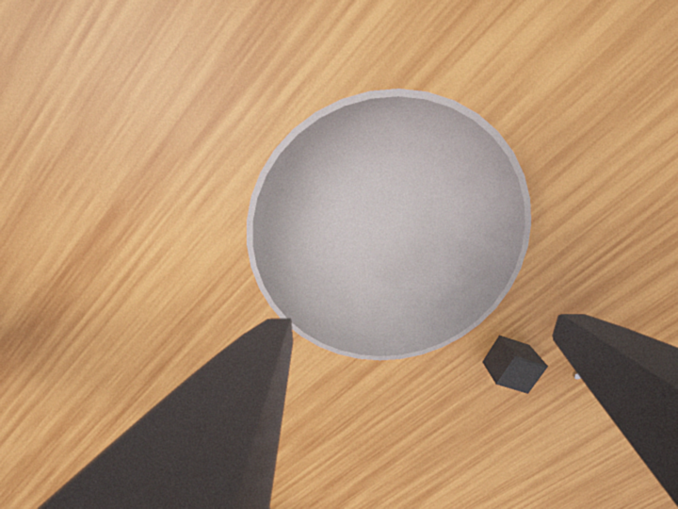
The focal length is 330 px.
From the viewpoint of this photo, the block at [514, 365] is 212 mm away.
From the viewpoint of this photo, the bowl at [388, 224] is 199 mm away.
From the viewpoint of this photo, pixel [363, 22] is 164 mm away.
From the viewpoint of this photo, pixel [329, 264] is 208 mm away.
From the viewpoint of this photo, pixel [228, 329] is 230 mm away.
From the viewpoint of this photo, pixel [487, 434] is 268 mm away.
